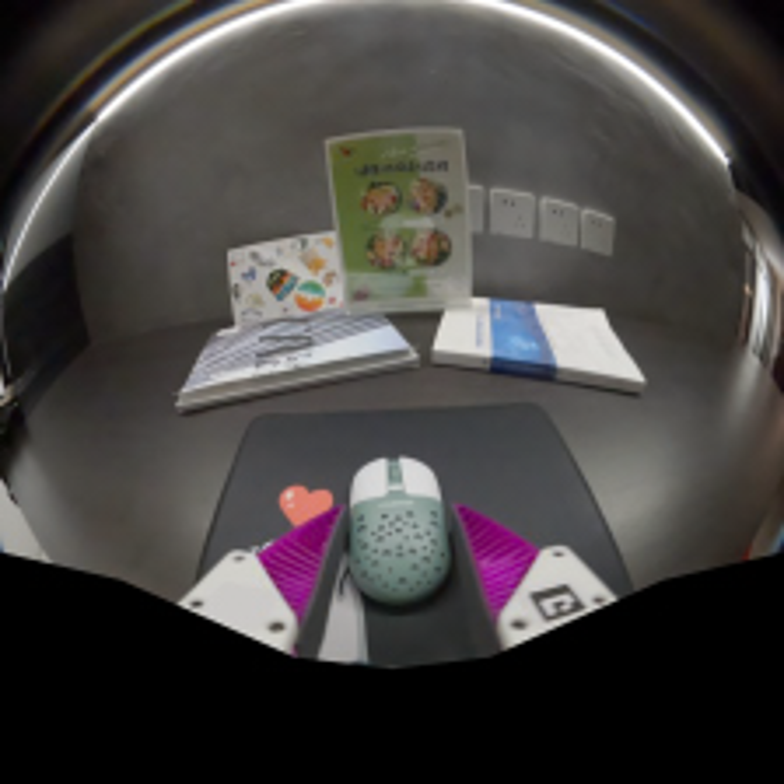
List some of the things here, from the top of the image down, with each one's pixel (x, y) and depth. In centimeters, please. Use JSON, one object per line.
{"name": "green menu sign", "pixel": [400, 201], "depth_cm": 40.2}
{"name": "white wall socket", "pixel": [512, 215], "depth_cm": 46.6}
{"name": "white wall socket", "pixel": [558, 222], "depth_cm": 46.2}
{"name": "white wall socket", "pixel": [596, 229], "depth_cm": 45.5}
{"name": "white card with stickers", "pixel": [292, 278], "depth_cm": 50.4}
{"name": "white and blue book", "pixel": [498, 337], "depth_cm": 39.3}
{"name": "striped magazine", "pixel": [260, 358], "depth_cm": 38.3}
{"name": "black mouse pad", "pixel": [512, 463], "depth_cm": 23.7}

